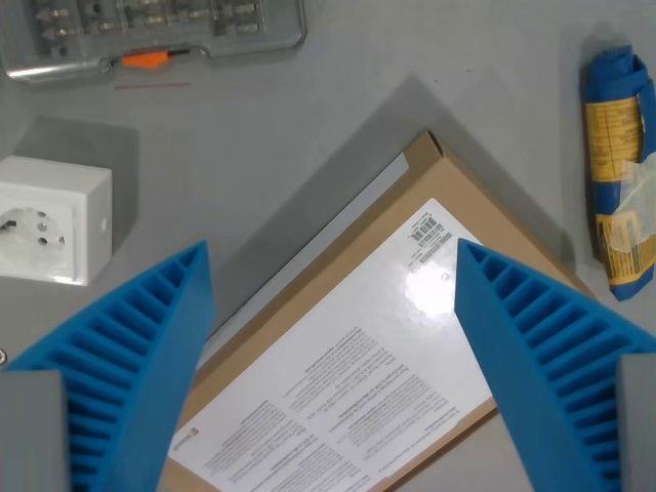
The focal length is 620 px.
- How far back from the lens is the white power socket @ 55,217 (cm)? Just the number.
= 35.5
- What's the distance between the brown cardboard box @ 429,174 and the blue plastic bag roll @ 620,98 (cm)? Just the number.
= 12.2
